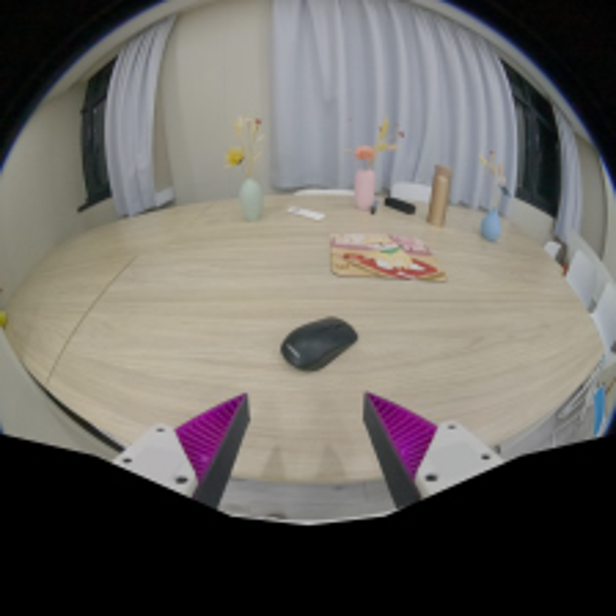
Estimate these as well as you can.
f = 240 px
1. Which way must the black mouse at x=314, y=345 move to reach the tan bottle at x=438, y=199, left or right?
Right.
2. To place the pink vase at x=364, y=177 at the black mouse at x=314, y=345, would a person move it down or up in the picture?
Down.
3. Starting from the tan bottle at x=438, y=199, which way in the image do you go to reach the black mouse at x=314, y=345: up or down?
Down.
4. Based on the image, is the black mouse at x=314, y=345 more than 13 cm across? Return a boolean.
False
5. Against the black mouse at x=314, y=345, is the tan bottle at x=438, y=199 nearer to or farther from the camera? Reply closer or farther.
Farther.
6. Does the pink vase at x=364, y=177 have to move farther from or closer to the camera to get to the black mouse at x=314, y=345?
Closer.
